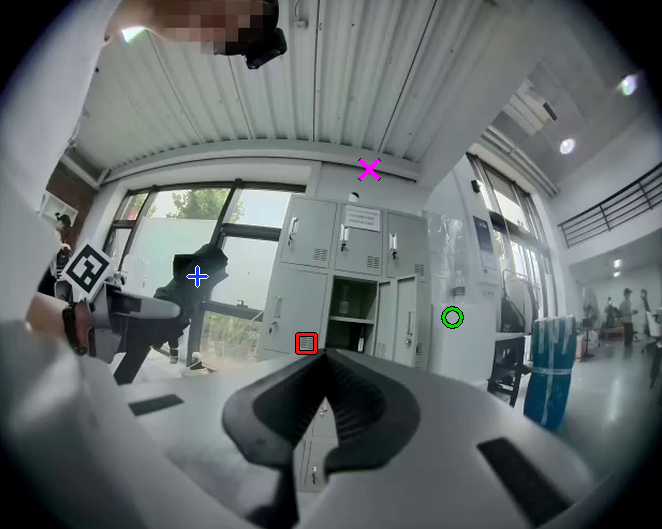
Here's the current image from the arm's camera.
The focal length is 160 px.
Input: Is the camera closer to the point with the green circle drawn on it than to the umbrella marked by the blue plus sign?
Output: no
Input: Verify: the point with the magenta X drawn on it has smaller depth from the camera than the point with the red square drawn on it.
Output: no
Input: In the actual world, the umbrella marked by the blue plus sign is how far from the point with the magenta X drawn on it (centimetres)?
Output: 188.6
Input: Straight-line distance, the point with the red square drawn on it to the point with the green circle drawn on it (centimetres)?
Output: 75.8
